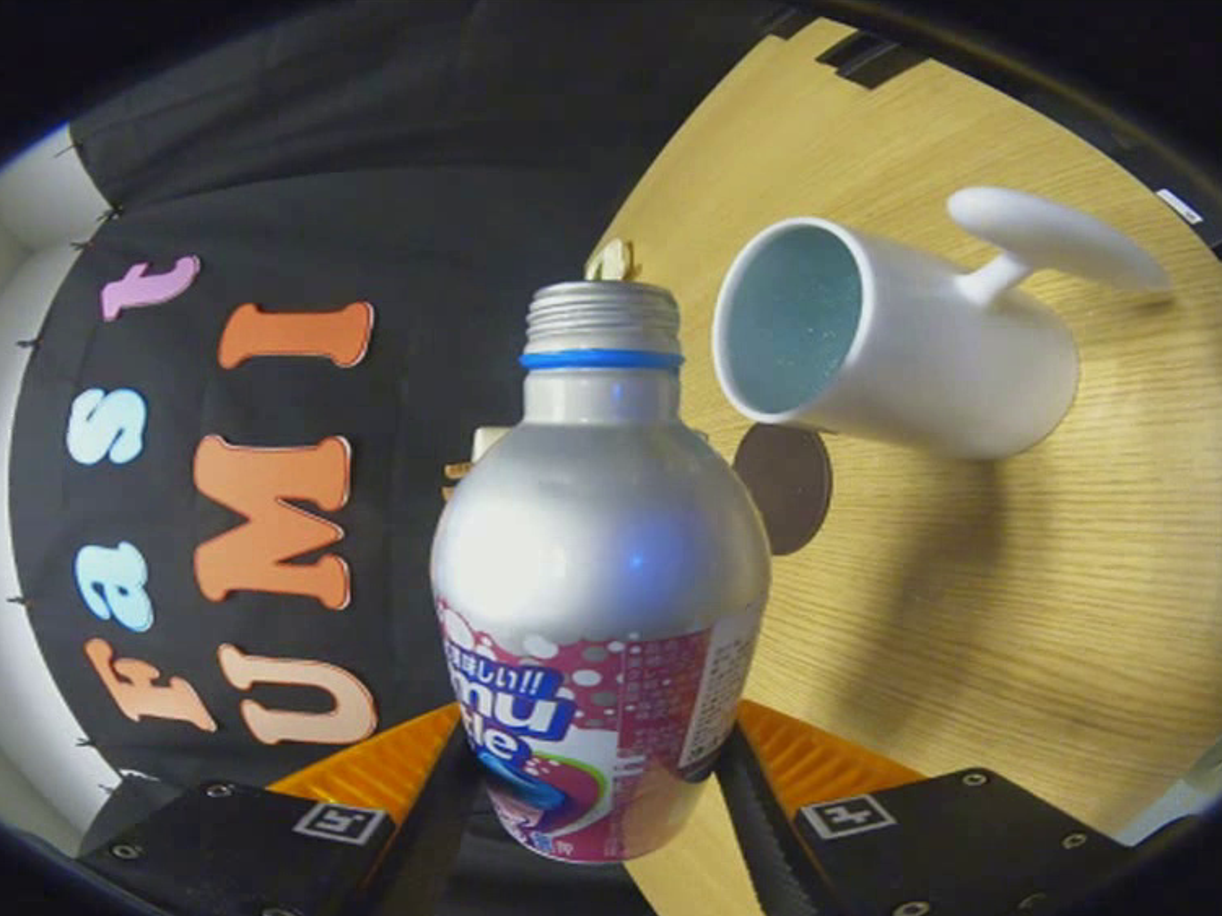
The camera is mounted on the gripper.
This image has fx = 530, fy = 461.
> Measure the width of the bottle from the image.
6 centimetres
